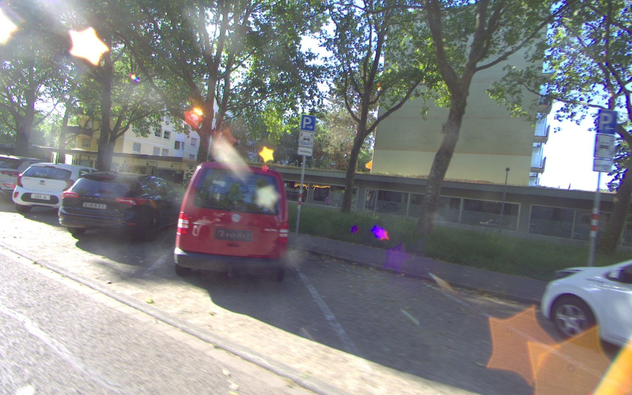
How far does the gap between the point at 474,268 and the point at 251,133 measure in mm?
28435

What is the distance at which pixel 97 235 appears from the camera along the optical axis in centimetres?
822

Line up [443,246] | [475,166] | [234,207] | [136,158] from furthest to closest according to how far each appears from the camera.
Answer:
[136,158], [475,166], [443,246], [234,207]

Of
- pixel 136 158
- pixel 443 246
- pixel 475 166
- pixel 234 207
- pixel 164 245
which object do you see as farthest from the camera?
pixel 136 158

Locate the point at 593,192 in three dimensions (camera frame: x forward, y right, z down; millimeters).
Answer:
(21242, 16525, -273)

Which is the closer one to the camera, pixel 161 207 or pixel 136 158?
pixel 161 207

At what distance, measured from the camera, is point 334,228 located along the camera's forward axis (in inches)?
478

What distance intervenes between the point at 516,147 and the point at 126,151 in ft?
158

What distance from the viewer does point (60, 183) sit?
32.0ft

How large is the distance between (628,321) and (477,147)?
26001mm

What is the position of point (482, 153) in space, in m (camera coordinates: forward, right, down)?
(27.70, 12.98, -3.32)

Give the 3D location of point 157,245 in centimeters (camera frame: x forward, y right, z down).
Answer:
(791, -362, 105)

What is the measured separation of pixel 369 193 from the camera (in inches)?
1214

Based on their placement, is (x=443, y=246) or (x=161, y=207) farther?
(x=443, y=246)

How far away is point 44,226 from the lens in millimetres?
8549

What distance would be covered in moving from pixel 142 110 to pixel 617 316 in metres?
45.3

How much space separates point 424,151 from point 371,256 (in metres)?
22.7

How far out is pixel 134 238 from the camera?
27.2 ft

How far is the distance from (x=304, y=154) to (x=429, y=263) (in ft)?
14.0

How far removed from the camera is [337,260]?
27.1 ft

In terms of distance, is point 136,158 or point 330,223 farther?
point 136,158

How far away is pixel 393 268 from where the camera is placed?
7761mm

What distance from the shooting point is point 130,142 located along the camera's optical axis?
49.9 m
